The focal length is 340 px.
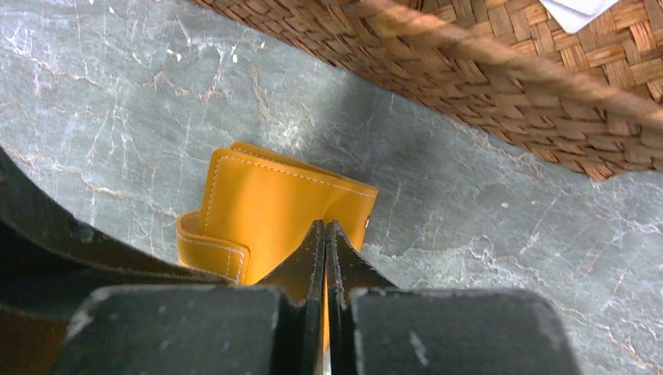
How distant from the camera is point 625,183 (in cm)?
14.2

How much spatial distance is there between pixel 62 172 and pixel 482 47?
0.22 meters

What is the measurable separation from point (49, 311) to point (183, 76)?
132 millimetres

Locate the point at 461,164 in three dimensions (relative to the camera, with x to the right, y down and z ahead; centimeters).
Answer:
(6.0, -1.1, 15.3)

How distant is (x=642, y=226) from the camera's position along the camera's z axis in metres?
0.14

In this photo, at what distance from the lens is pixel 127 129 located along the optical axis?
0.18 m

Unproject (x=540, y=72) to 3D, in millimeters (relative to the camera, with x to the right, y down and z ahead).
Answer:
(47, -26, 75)

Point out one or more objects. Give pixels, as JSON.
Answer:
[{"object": "white card", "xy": [578, 6]}]

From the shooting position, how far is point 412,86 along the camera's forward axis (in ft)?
0.42

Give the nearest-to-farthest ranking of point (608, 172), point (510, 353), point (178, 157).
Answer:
point (510, 353)
point (608, 172)
point (178, 157)

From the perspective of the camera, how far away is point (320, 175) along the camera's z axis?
0.15 meters

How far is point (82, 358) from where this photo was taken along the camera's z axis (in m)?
0.03

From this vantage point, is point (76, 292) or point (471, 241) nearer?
point (76, 292)

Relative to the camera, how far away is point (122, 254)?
0.354 feet

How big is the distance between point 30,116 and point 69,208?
0.06 metres

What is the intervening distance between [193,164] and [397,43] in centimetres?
12.5

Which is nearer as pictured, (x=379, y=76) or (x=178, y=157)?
(x=379, y=76)

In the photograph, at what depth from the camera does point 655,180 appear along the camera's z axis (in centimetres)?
14.0
